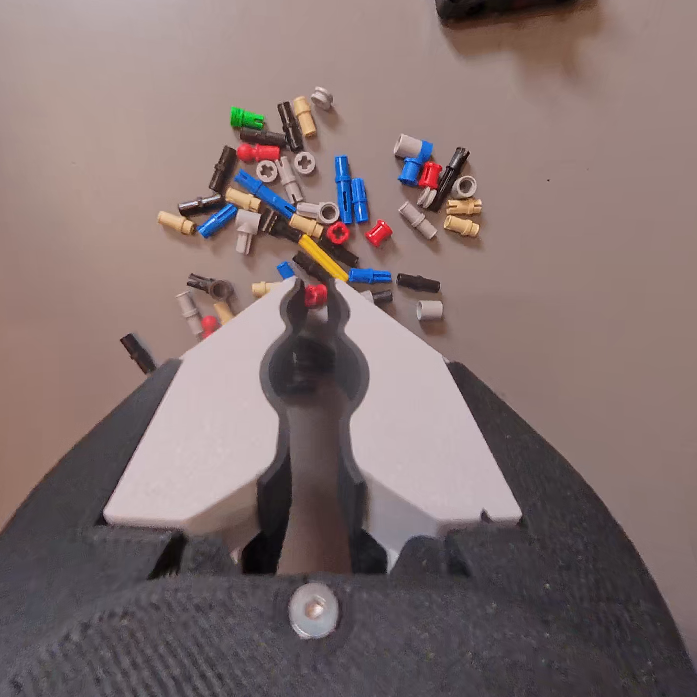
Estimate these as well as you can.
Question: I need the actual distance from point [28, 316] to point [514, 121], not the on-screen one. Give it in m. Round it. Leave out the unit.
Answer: 0.19

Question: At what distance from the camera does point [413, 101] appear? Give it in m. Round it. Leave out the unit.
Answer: 0.15

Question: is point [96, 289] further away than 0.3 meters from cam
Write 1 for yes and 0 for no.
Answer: 0

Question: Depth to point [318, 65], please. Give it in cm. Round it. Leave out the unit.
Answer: 14

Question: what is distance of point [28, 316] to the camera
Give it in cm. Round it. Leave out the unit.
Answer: 15

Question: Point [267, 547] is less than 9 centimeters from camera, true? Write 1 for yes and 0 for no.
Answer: 0

